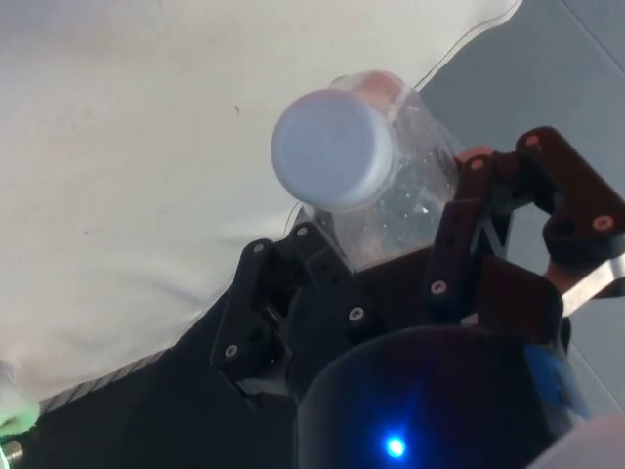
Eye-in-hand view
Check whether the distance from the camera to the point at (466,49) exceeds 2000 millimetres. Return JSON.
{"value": false}
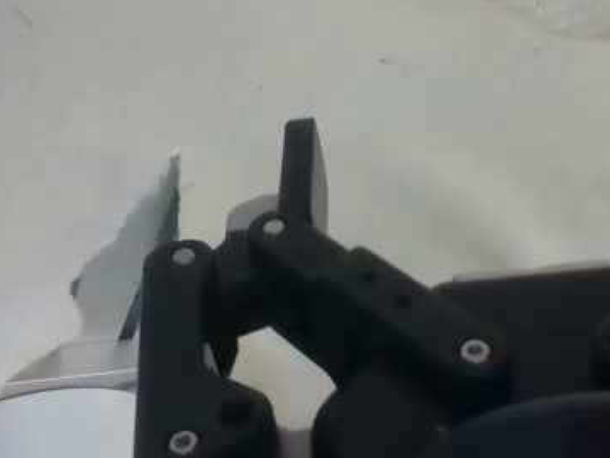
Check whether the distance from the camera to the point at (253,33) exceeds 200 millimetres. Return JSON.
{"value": true}
